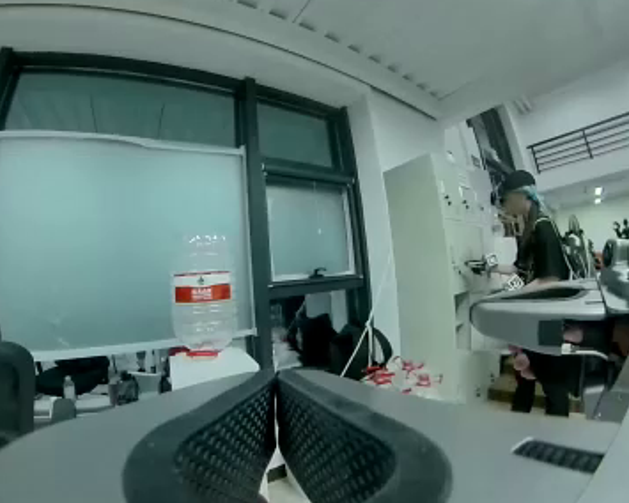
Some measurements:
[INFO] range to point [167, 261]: 1.32 meters
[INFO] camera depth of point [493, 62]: 1.97 meters
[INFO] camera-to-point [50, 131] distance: 0.97 meters
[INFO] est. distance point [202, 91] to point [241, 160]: 0.59 meters
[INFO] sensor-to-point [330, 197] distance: 2.03 meters
